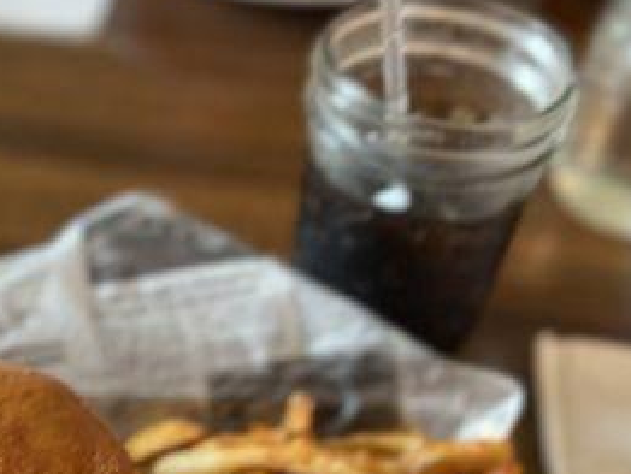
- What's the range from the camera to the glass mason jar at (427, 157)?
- about 57 cm
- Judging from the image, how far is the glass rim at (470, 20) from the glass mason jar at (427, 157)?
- about 8 cm
